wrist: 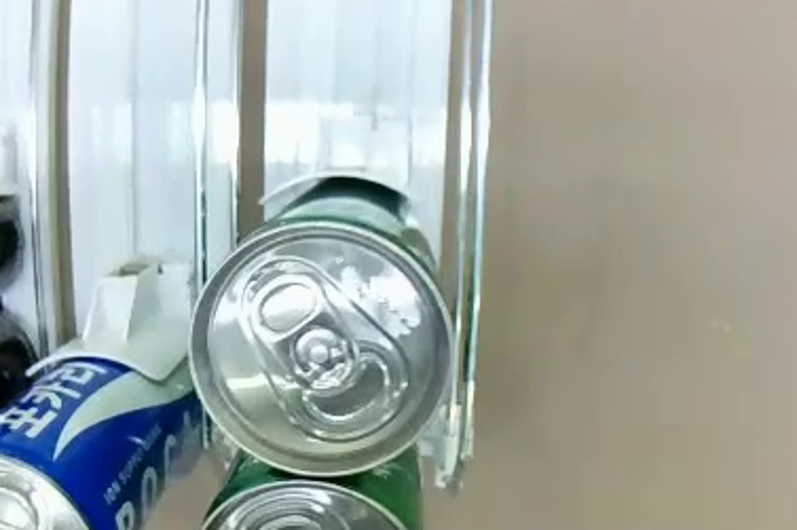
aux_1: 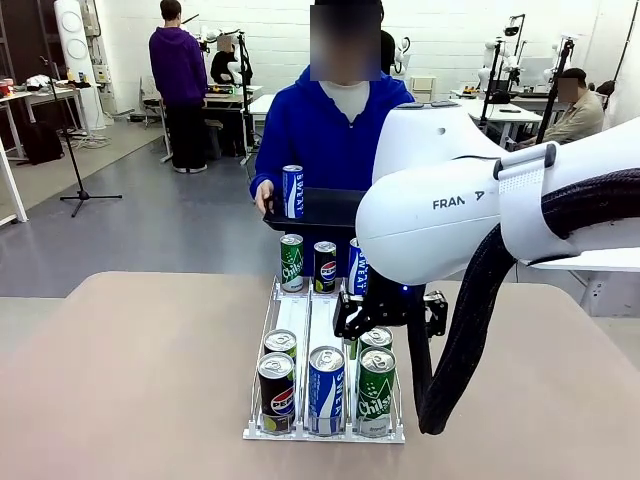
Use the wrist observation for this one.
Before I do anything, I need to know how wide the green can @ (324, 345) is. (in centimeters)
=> About 5.0cm
